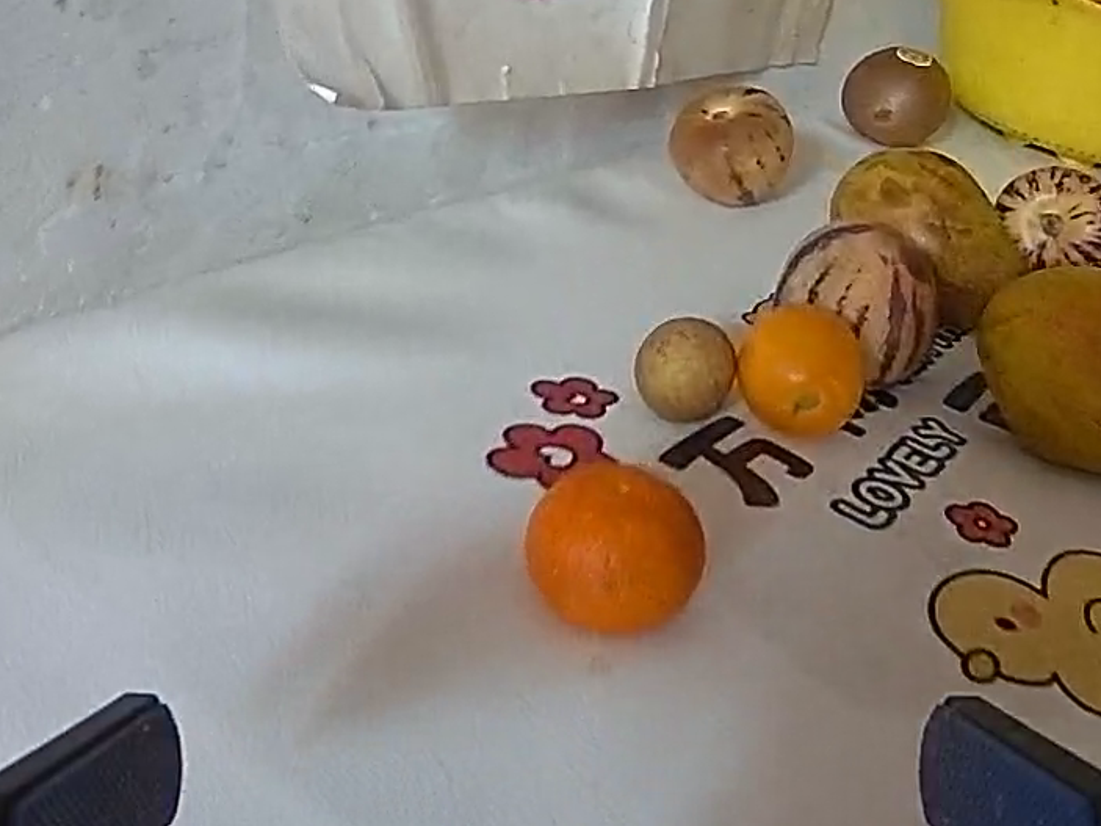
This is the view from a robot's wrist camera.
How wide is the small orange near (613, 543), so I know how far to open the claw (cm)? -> 3.3 cm
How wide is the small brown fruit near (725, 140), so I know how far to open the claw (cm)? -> 4.8 cm
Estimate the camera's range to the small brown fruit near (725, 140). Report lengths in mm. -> 429 mm
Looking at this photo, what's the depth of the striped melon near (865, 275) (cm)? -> 30.5 cm
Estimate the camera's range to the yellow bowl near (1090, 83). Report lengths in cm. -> 54.1 cm
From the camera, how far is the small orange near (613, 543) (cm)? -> 21.1 cm
